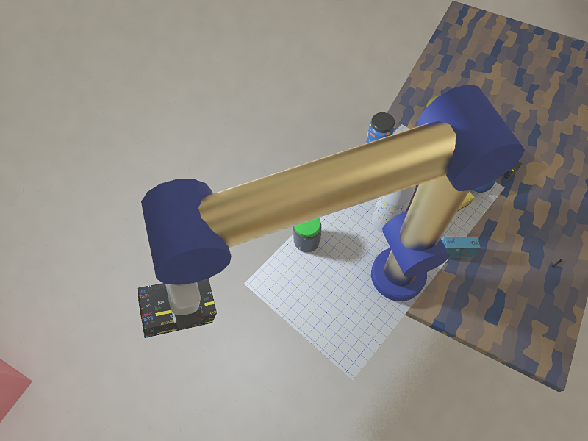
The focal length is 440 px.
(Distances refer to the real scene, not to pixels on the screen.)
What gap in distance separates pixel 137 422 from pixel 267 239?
0.894 m

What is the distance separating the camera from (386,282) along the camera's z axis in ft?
3.520

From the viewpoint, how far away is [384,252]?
43.74 inches

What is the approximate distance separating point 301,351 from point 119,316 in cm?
78.0

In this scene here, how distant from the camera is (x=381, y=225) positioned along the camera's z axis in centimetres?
114.6

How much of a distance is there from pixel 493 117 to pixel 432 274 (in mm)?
605

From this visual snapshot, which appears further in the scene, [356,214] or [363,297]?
[356,214]

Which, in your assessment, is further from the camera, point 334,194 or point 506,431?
point 506,431

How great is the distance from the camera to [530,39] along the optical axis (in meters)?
1.519

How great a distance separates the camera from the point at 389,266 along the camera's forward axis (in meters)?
1.025

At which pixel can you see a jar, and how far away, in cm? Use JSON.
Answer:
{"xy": [307, 235], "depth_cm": 106.6}

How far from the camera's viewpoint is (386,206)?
106.3 centimetres

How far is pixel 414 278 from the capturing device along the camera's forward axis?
3.480ft

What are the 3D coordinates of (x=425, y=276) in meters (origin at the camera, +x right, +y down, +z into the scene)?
(0.323, 0.138, 1.078)

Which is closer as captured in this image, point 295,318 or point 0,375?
point 295,318

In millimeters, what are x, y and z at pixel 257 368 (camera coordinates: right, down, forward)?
(-144, 587, 1736)

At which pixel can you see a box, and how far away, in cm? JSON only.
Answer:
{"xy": [461, 246], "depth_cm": 108.4}

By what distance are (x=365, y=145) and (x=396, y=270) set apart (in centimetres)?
47.2

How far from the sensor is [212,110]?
7.792 feet
